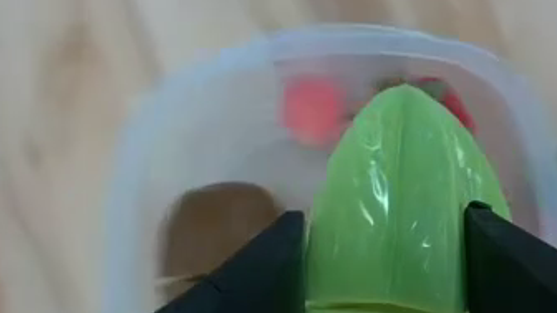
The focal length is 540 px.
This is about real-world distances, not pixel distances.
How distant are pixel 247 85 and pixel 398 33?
0.078 m

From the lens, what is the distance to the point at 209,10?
9.95 inches

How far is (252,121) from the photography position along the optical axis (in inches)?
9.57

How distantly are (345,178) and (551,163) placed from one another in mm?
120

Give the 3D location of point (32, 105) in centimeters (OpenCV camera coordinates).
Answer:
(-11.2, -2.4, 25.7)

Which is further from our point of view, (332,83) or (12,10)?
(12,10)

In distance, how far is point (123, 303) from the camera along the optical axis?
0.684ft

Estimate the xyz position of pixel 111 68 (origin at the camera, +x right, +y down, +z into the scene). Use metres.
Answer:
(-0.076, -0.041, 0.255)

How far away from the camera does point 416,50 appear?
19.6cm

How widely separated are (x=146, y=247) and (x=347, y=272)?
13.3cm

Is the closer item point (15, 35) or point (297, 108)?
point (297, 108)

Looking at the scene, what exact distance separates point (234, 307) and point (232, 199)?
0.435 feet

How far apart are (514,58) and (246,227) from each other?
0.146 meters

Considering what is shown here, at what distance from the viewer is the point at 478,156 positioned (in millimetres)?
109

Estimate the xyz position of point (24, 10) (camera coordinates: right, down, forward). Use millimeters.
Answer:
(-118, -69, 261)

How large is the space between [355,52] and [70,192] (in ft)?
0.471

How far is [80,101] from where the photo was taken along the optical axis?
0.835 ft

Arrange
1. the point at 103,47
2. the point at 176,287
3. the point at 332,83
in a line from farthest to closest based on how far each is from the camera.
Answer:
the point at 103,47
the point at 332,83
the point at 176,287

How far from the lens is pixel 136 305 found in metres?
0.211

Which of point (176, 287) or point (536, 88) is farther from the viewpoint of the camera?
point (536, 88)

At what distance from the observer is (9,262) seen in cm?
25.1

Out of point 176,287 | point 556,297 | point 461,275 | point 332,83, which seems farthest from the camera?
point 332,83

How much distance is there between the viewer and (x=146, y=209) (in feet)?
0.713
